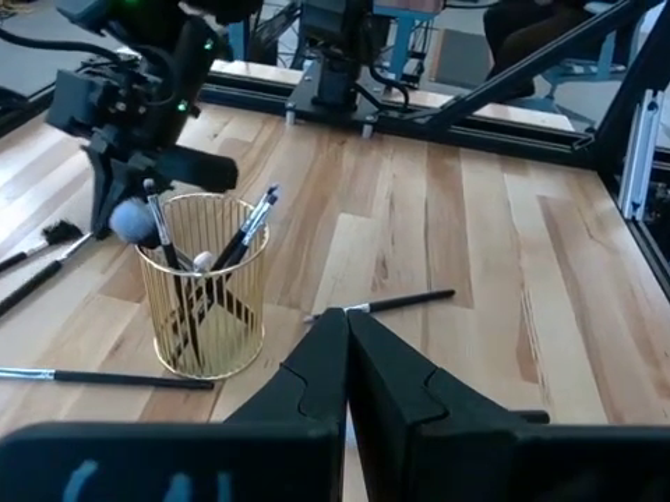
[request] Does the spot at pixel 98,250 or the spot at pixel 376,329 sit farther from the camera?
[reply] The spot at pixel 98,250.
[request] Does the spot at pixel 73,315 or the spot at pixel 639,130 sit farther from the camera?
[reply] The spot at pixel 639,130.
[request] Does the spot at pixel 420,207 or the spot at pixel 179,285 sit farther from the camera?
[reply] The spot at pixel 420,207.
